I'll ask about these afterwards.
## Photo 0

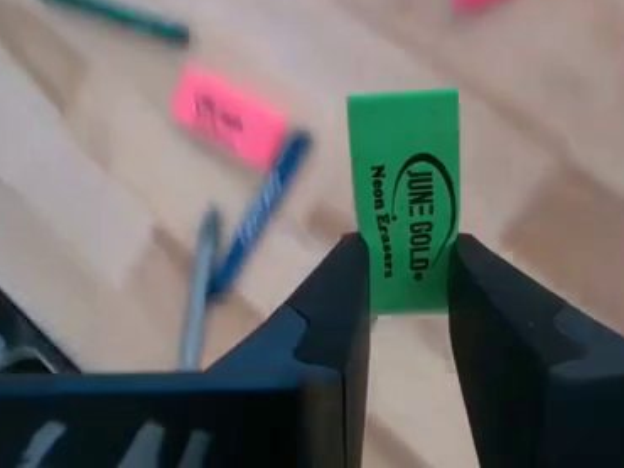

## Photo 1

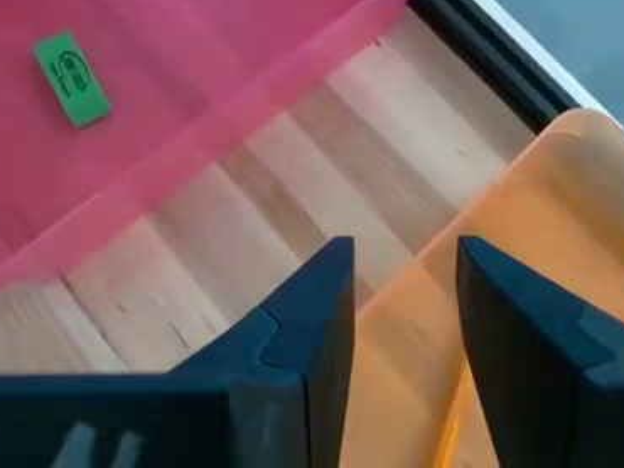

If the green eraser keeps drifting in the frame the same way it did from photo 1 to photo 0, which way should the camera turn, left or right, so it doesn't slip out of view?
Right

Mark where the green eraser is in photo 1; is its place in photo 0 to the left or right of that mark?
Right

